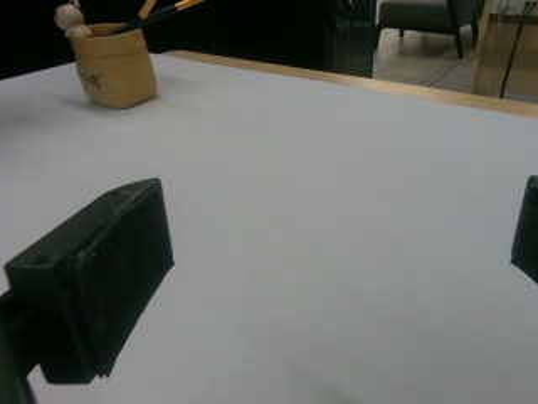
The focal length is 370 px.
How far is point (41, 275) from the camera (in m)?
0.057
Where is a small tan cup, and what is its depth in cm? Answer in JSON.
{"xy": [116, 73], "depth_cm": 39.0}
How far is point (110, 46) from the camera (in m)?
0.375
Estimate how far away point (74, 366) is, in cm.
6.2
